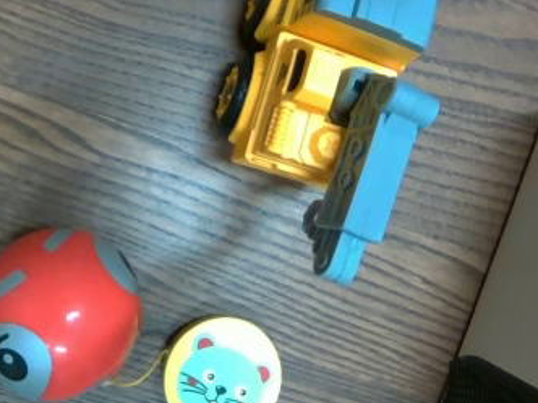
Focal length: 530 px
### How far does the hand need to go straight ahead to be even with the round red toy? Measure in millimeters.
57 millimeters

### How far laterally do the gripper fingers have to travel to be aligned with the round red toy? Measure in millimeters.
left by 41 millimeters

